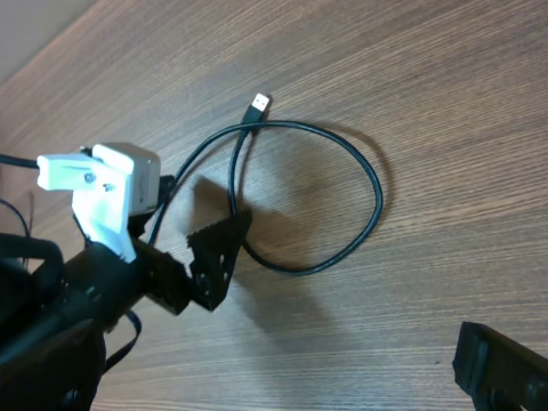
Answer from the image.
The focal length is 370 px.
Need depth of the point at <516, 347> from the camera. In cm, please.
7.5 centimeters
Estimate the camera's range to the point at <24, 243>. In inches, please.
9.0 inches
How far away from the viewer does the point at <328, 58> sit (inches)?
12.3 inches
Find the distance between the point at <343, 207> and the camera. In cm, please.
30.1 centimeters
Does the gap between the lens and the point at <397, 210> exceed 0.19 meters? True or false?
True
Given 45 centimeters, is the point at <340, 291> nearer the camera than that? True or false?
True
